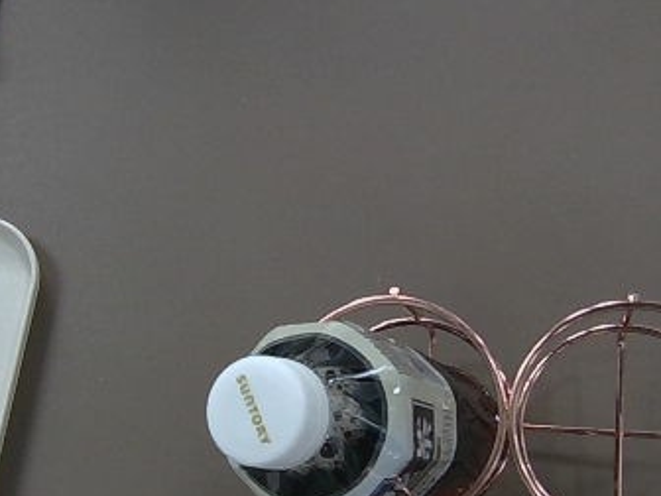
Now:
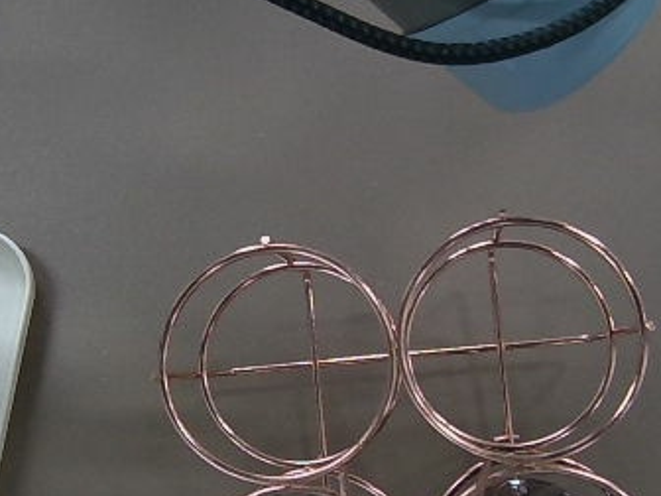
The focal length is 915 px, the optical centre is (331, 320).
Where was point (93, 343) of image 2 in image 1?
[96, 332]
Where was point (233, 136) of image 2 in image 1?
[237, 134]
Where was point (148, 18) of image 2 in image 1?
[157, 16]
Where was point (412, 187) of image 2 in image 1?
[411, 187]
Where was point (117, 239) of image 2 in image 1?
[122, 231]
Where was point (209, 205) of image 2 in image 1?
[213, 200]
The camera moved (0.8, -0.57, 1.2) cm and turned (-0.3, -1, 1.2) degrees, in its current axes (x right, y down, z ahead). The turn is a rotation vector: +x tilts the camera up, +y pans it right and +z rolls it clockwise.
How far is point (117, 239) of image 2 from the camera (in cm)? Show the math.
In image 1: (122, 231)
Lens distortion: small
Without the rotation = (122, 231) rotated by (0.3, 1, -1.2) degrees = (137, 231)
Parallax in x = 137 - 117 = 20 px
Pixels from centre = 137 - 331 = -194 px
Depth = (focal length · move right - pixels from centre · move ahead) / parallax = (915 · 0.8 - (-194) · 1.2) / 20 = (732 - (-232.8)) / 20 = 964.8 / 20 = 48.2 cm
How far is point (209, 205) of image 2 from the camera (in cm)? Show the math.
In image 1: (213, 200)
Lens distortion: small
Without the rotation = (213, 200) rotated by (0.3, 1, -1.2) degrees = (227, 198)
Parallax in x = 227 - 209 = 18 px
Pixels from centre = 227 - 331 = -104 px
Depth = (focal length · move right - pixels from centre · move ahead) / parallax = (915 · 0.8 - (-104) · 1.2) / 18 = (732 - (-124.8)) / 18 = 856.8 / 18 = 47.6 cm
